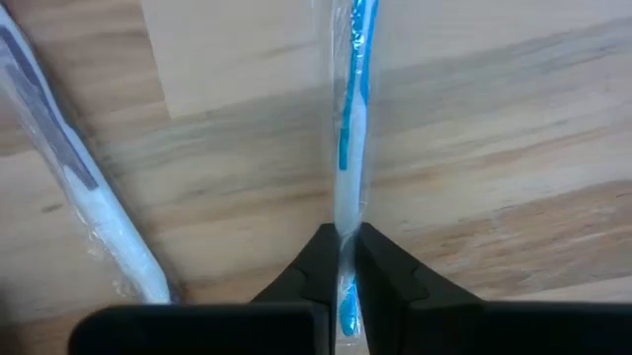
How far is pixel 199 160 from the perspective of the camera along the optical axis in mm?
113

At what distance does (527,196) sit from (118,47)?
6.00 inches

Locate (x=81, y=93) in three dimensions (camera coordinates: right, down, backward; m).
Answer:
(-0.083, -0.031, -0.110)

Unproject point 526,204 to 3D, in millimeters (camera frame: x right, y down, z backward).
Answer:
(75, 9, -114)

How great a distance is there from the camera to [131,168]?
0.11 meters

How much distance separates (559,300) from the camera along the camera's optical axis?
0.391 ft

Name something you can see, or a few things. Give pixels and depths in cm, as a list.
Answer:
- wrapped white-and-blue toothbrush (350, 128): 10.9 cm

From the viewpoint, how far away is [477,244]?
11.7cm

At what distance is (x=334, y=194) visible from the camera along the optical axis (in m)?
0.11

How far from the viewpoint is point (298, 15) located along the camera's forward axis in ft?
0.35

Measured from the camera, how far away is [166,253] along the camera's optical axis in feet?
0.39

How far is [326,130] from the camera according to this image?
11.1 cm

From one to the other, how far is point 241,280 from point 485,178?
0.10 metres

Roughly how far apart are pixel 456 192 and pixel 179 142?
10.0 cm

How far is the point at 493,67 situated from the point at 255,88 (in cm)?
8.1
